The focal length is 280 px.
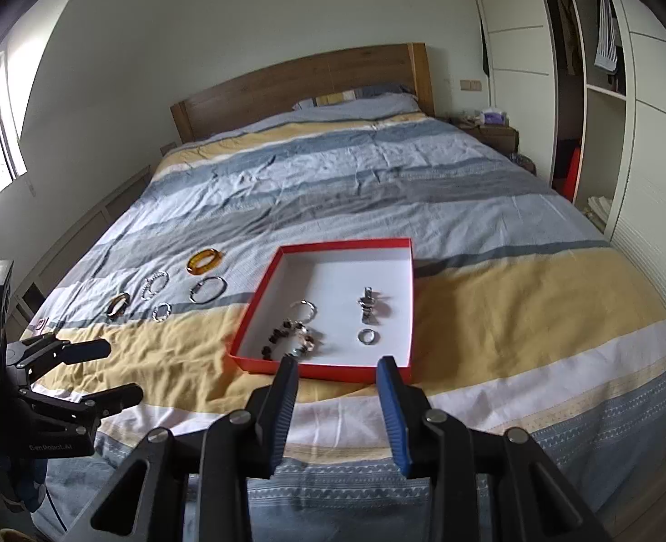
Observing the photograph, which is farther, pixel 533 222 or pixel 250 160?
pixel 250 160

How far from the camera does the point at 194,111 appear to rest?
65.12 inches

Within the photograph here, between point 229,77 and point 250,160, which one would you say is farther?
point 229,77

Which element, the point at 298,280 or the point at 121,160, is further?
the point at 121,160

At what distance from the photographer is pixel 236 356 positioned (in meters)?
0.29

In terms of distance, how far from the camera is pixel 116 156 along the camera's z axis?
1.53 metres

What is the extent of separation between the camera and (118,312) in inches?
18.42

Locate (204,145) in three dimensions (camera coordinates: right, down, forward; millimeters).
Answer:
(-800, -795, 1494)

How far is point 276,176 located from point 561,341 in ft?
2.86

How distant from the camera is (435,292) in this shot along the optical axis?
13.60 inches

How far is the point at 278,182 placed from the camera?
809 mm

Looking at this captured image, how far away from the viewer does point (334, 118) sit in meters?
1.43

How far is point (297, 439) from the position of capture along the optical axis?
228mm

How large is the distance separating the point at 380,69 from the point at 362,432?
1973 mm

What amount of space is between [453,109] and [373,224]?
179.8 centimetres

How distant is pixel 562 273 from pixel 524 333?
0.462 ft

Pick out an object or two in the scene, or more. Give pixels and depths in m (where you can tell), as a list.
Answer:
- dark bead bracelet [282,334]
- wooden headboard [296,82]: 1.560 m
- nightstand [496,132]: 1.395 m
- red box [259,298]: 0.376 m
- silver bangle [306,308]
- ring [366,336]

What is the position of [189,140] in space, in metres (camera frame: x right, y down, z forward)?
(-1.094, -1.015, 1.782)
